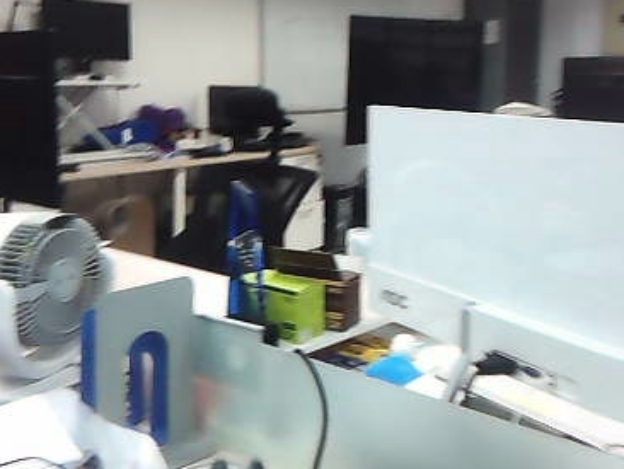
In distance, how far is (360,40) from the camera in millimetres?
4396

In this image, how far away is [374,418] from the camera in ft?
2.954

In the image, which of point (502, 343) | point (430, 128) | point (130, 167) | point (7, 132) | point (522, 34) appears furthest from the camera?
point (522, 34)

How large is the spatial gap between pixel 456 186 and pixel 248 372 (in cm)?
36.5

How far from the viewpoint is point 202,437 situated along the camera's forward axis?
1.104m

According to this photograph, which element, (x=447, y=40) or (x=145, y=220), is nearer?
(x=145, y=220)

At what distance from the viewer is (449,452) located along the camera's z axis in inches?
33.08

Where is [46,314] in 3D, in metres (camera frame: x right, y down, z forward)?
(-0.387, 0.116, 1.148)

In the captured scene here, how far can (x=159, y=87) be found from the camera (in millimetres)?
4508

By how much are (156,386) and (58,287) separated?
22.0 cm

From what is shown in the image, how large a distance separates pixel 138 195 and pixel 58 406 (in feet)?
9.933

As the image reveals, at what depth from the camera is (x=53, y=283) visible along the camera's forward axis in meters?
1.147

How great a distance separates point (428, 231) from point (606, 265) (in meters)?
0.272

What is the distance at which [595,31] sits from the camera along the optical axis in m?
6.608

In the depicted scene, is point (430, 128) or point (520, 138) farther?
point (430, 128)

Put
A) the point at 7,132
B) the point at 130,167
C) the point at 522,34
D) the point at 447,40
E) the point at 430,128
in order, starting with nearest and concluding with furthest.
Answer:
the point at 430,128 → the point at 7,132 → the point at 130,167 → the point at 447,40 → the point at 522,34

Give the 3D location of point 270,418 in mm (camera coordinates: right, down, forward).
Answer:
(-54, 235, 1020)

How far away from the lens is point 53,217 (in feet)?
3.763

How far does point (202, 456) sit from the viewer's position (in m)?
1.054

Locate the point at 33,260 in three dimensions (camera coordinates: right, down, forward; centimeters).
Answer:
(-39.6, 3.6, 110.8)

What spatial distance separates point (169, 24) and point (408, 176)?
3.743 meters

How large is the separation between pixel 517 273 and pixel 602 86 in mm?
3422

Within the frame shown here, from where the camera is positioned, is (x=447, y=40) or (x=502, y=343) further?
(x=447, y=40)
